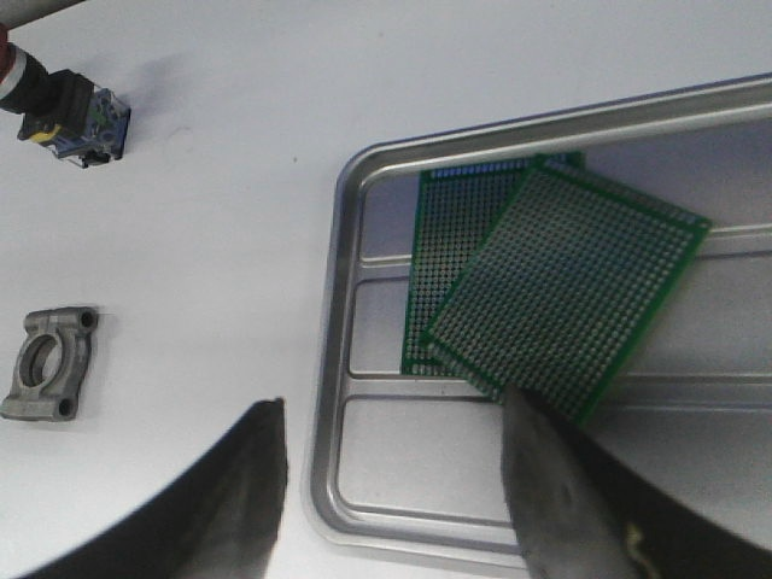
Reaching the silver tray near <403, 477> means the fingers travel 0.4 cm right, 6.2 cm down and 6.6 cm forward.
